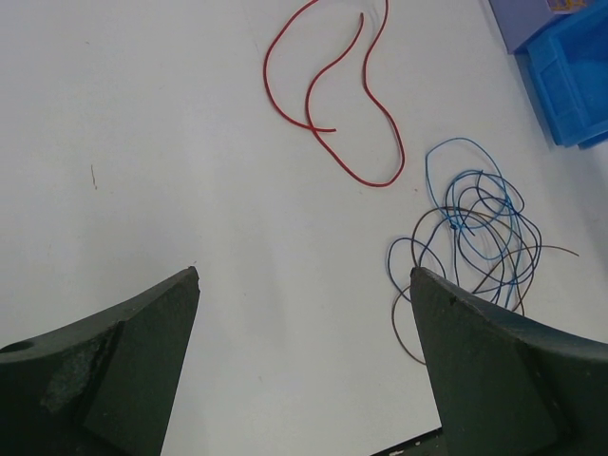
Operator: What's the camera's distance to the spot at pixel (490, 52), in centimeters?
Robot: 51.2 cm
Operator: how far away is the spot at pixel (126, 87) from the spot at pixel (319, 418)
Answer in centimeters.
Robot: 37.3 cm
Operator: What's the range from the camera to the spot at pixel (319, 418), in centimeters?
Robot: 34.4 cm
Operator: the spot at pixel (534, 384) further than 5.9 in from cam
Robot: no
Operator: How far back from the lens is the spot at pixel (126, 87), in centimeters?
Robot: 37.0 cm
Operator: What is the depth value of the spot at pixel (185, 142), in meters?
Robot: 0.372 m
